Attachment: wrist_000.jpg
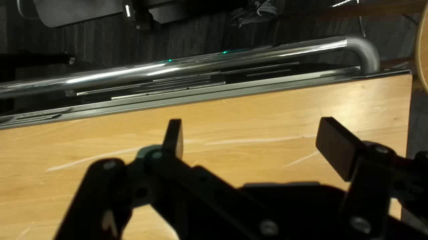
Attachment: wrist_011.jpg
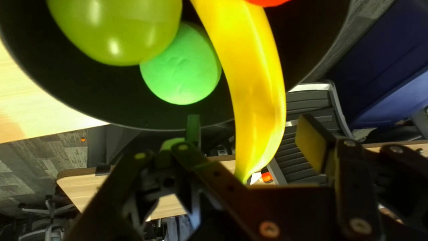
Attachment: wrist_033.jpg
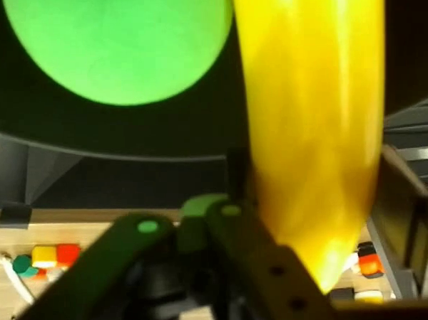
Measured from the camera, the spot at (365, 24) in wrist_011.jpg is 144.7 cm away.
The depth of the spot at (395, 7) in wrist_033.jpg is 14.4 cm.
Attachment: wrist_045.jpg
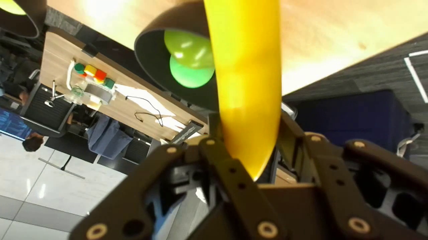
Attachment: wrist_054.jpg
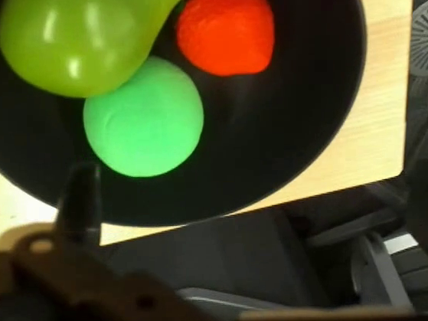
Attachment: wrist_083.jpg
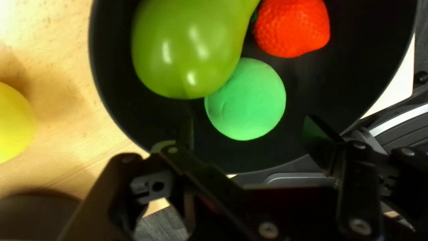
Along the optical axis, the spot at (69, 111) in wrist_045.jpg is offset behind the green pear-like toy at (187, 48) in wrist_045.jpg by 243.7 cm.
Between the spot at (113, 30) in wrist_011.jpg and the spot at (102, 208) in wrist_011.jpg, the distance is 8.0 cm.
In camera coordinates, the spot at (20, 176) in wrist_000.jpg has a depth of 38.5 cm.
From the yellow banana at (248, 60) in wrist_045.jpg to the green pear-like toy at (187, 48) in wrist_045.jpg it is 12.9 cm.
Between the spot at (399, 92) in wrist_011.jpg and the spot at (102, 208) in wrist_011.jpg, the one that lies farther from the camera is the spot at (399, 92) in wrist_011.jpg.
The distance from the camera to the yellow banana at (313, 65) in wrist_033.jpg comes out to 12.7 cm.
